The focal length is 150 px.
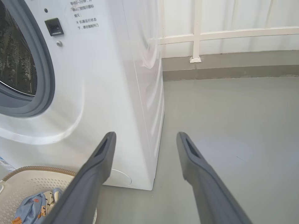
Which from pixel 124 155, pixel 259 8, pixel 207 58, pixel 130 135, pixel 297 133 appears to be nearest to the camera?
pixel 130 135

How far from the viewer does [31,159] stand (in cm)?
43.2

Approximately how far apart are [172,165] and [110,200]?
22.0 cm

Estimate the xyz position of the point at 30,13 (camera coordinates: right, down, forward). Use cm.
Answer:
(-16.4, -13.7, 19.6)

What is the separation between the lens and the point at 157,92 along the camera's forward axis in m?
0.487

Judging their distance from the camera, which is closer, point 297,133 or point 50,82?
point 50,82

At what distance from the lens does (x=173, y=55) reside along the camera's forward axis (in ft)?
3.452

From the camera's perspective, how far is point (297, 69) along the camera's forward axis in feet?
2.748

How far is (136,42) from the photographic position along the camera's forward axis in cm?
26.3

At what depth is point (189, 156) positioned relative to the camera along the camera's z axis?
84 millimetres

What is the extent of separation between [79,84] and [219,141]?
0.513m

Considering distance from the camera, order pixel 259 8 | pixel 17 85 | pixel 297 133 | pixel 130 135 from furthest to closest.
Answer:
pixel 259 8 → pixel 297 133 → pixel 17 85 → pixel 130 135

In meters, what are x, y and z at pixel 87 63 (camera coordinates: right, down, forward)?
(-0.088, -0.070, 0.215)

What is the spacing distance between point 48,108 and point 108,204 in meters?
0.317

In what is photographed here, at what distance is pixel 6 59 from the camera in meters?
0.451

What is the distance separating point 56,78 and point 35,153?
277 millimetres

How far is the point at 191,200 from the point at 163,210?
81 millimetres

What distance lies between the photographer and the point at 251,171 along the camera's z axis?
46.6 cm

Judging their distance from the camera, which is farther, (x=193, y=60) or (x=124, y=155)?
(x=193, y=60)

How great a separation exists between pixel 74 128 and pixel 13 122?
191mm

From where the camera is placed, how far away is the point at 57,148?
373 millimetres

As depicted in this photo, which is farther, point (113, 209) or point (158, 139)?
point (158, 139)

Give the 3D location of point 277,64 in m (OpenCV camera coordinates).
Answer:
(0.693, -0.258, 0.849)
